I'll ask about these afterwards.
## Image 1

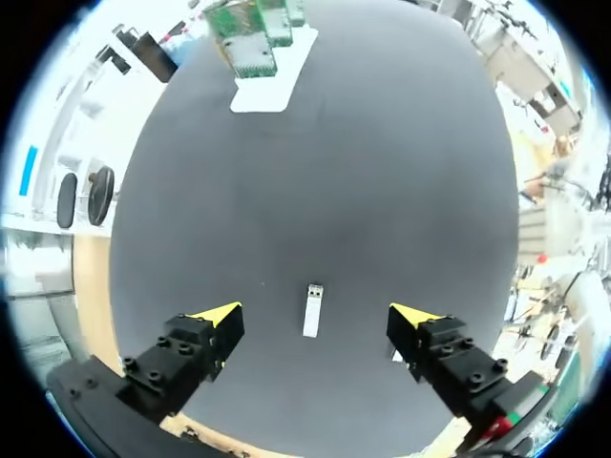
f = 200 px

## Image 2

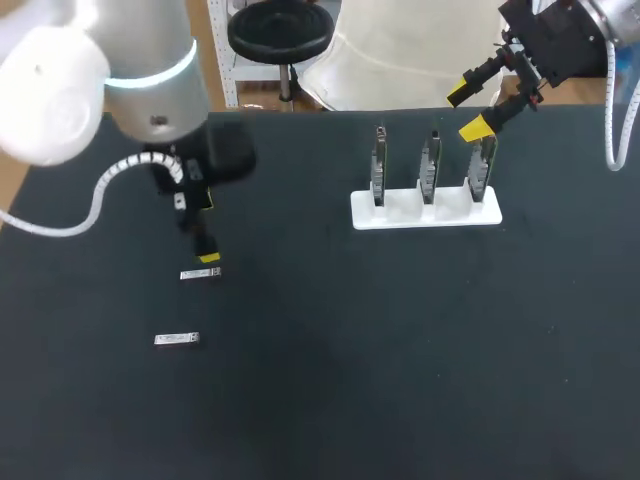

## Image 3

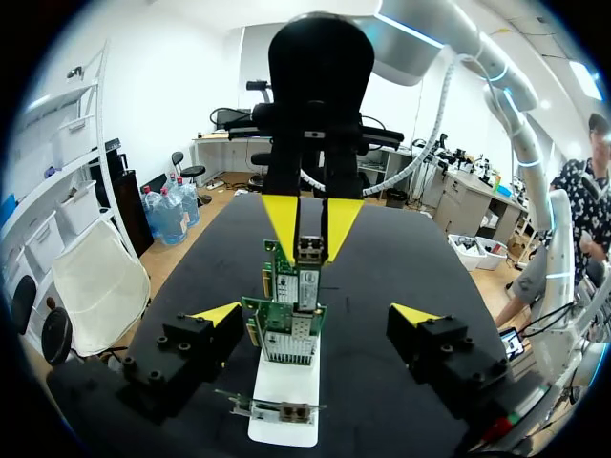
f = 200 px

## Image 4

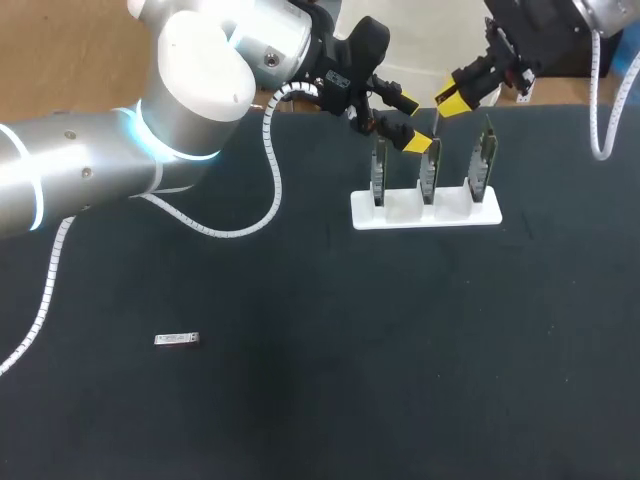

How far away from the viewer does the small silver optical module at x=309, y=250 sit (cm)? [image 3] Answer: 13.1 centimetres
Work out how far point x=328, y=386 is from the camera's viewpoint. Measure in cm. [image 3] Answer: 20.4 centimetres
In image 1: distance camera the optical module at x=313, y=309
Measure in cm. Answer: 18.9 centimetres
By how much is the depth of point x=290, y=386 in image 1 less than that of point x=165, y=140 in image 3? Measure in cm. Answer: 148.7 centimetres
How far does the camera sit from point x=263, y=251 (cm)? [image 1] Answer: 20.7 centimetres
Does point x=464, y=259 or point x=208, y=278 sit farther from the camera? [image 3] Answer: point x=464, y=259
